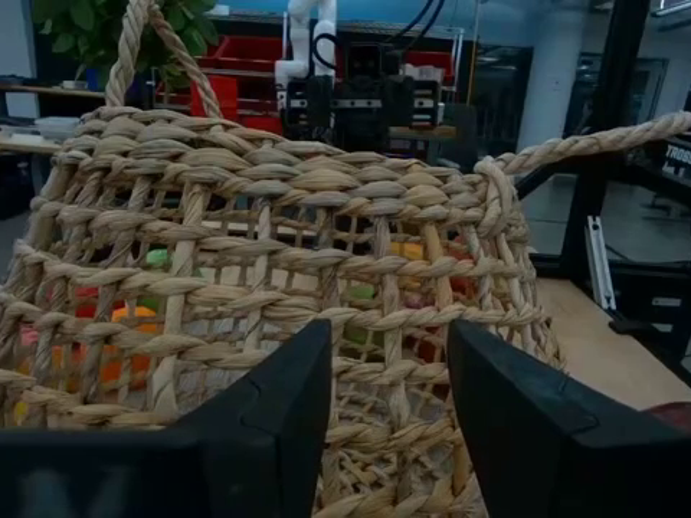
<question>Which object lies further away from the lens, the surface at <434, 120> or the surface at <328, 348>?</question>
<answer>the surface at <434, 120></answer>
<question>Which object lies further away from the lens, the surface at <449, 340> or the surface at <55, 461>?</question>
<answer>the surface at <449, 340></answer>
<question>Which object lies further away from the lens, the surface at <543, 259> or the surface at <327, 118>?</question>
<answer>the surface at <543, 259></answer>
